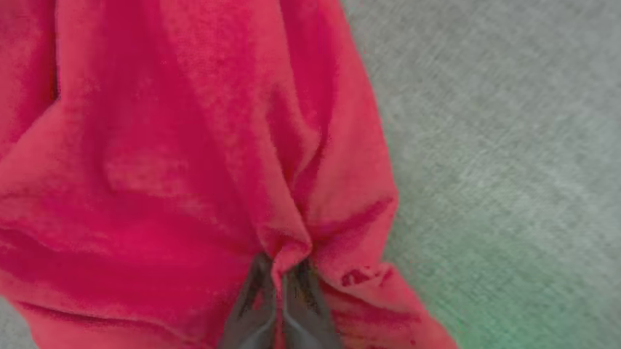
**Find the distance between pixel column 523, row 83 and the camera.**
roughly 81mm

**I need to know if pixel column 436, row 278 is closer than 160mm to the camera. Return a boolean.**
true

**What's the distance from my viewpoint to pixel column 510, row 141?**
roughly 82mm

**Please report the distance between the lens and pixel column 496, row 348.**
roughly 86mm

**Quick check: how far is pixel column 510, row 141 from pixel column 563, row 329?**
roughly 44mm

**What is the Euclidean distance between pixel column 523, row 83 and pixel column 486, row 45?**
roughly 11mm

